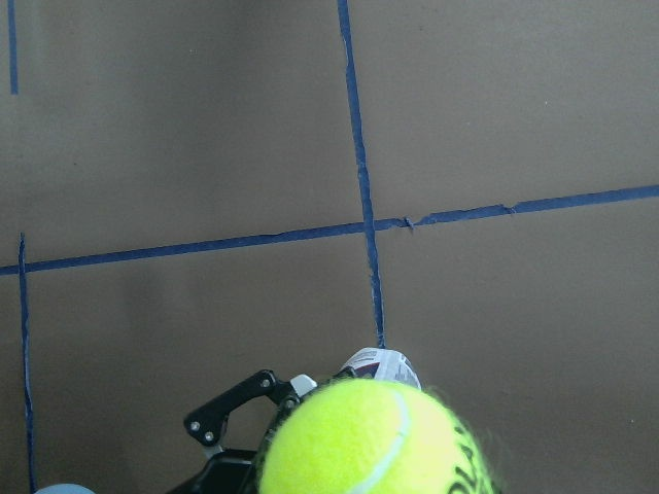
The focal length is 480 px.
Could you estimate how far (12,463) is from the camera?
52.6cm

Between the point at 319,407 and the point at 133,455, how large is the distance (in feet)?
1.466

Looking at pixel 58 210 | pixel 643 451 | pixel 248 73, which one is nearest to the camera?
pixel 643 451

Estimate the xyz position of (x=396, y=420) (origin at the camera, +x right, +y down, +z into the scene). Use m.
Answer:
(0.018, 0.047, 0.127)

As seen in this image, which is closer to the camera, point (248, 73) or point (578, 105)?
point (578, 105)

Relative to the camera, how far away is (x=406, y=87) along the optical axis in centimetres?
46.3

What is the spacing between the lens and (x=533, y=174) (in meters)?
0.436

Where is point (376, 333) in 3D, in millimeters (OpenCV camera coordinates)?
(44, 85, 457)

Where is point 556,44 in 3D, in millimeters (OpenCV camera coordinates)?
(208, -186, 439)

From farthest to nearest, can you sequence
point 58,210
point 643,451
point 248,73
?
point 58,210 > point 248,73 > point 643,451

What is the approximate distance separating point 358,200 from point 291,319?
136mm

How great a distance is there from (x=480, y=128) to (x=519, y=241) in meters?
0.112

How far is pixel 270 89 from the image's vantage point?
1.607ft

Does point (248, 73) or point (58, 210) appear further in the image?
point (58, 210)

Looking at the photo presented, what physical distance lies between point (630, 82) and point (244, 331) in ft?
1.409

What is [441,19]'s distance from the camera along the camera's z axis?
0.460m

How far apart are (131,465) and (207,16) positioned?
0.482 meters

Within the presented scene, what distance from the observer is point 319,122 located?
0.478 meters

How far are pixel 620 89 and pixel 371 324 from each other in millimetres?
311

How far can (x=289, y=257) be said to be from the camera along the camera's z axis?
1.565 feet

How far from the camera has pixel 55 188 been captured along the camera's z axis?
1.746ft

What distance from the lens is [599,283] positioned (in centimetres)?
42.1
